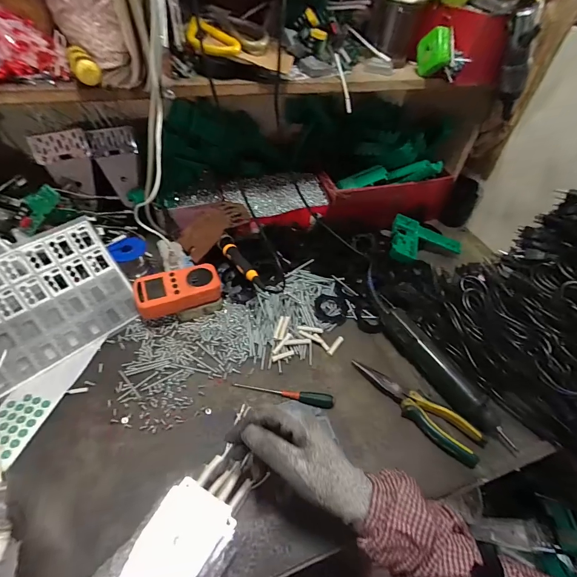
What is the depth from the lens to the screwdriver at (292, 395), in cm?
48.7
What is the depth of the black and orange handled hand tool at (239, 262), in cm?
55.1
